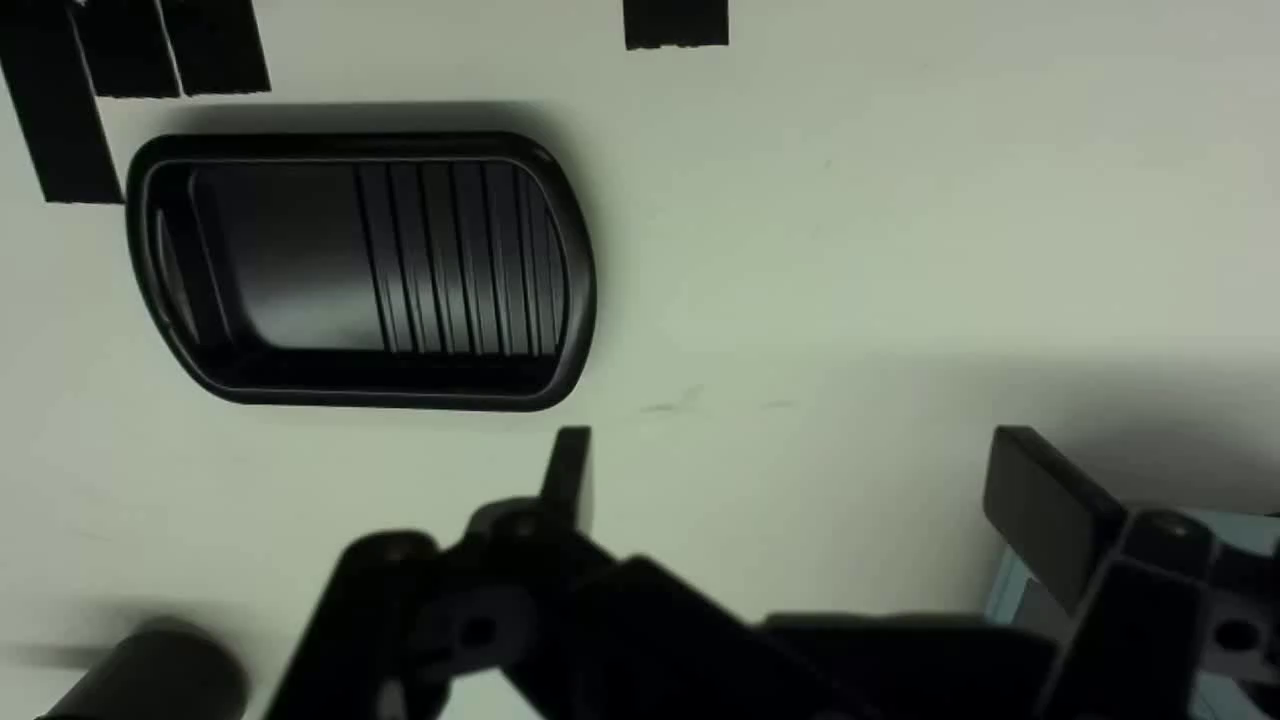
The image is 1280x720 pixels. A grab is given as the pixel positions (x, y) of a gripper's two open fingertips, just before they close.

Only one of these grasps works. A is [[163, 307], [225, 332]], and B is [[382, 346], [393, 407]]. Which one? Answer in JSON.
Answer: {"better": "B", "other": "off_balance"}

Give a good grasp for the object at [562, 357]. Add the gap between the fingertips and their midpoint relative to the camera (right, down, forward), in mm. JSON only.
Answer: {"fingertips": [[299, 104], [313, 184]], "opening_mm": 41, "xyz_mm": [-177, -115, 388]}

